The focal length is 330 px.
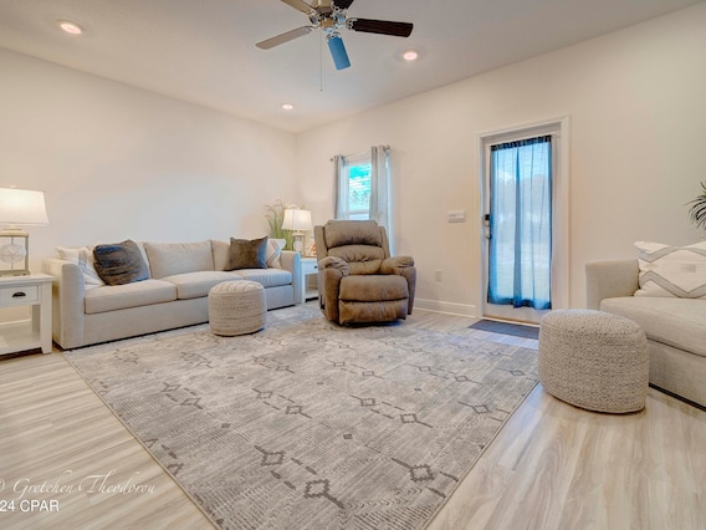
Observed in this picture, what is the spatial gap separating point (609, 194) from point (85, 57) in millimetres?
5012

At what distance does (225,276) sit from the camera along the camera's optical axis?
3693 millimetres

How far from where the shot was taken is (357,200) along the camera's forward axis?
4744 mm

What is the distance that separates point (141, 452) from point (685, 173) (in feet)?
12.8

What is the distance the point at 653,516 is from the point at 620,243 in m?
2.40

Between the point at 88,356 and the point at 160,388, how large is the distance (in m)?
1.07

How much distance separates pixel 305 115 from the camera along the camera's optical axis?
4677 mm

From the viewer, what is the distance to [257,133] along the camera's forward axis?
500cm

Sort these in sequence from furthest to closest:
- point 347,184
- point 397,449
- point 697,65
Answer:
point 347,184, point 697,65, point 397,449

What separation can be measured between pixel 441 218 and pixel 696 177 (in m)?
2.14

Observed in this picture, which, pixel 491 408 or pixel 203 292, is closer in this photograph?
pixel 491 408

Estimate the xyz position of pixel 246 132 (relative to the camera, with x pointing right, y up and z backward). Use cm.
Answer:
(-154, 194, -487)

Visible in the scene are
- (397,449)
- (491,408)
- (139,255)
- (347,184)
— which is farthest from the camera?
(347,184)

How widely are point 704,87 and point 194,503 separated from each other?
400 centimetres

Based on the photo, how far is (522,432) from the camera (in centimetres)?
146

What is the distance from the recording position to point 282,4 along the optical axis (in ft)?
8.02

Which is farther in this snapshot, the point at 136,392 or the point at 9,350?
the point at 9,350

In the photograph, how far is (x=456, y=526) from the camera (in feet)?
3.22

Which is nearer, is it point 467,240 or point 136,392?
point 136,392

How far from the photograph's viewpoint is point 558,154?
10.0ft

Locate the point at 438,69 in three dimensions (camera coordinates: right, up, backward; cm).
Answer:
(89, 203, -335)

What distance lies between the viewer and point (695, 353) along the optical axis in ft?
5.24

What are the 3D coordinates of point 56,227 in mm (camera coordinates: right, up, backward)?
(-2974, 383, -3446)
